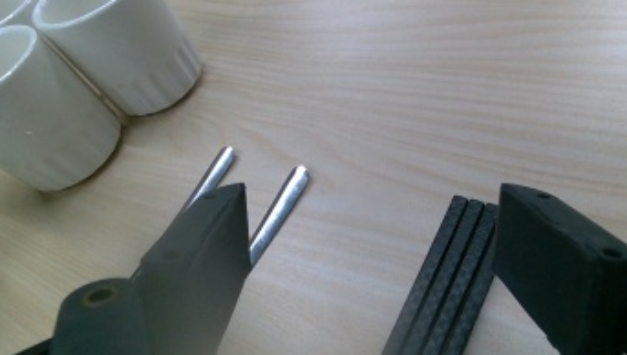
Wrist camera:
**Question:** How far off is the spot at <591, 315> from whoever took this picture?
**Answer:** 65 mm.

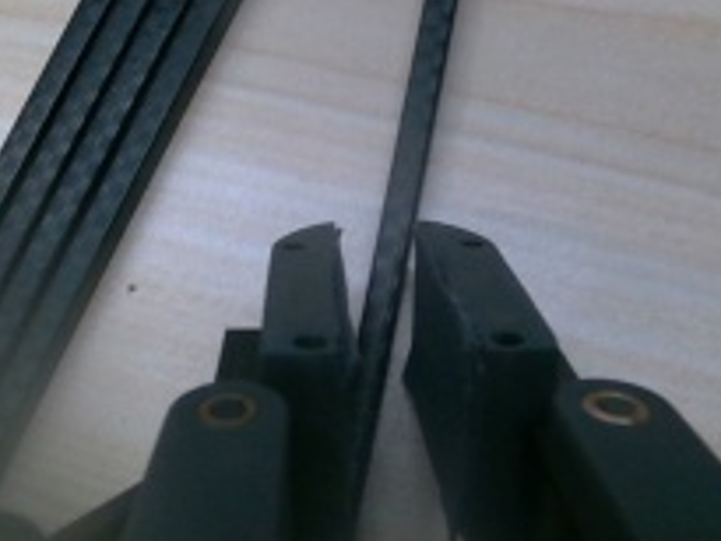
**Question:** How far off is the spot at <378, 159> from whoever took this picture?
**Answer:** 122 mm.

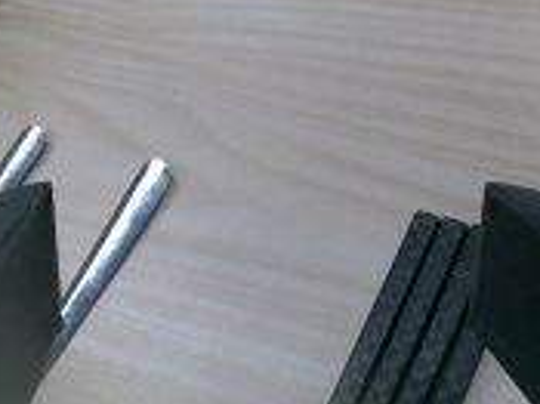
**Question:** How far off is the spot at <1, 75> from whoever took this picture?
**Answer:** 224 mm.

